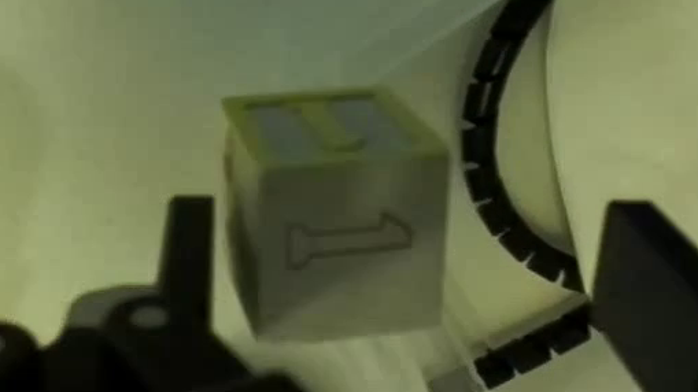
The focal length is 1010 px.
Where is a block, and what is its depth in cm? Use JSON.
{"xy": [339, 172], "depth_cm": 14.4}
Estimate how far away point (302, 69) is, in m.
0.288
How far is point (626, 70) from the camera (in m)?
0.289
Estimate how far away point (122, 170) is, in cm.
29.3
